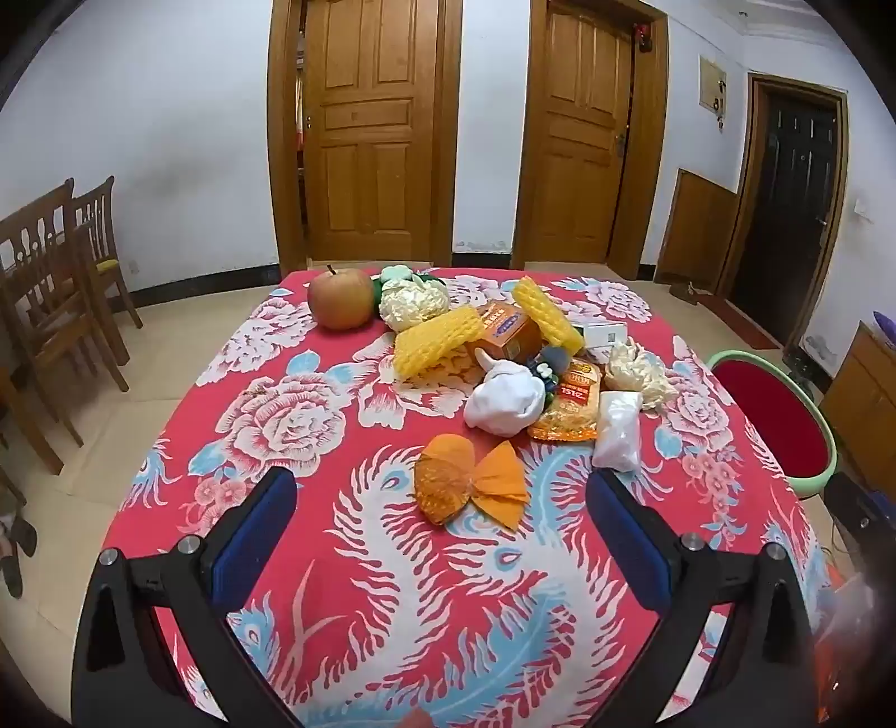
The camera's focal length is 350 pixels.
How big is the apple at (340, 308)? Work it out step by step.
Real size ≈ 6.0 cm
Edges: (340, 270), (340, 330)
Apparent size = 330 - 270 = 60 px
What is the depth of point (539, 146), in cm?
156.3
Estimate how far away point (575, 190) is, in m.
1.951
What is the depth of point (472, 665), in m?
0.116
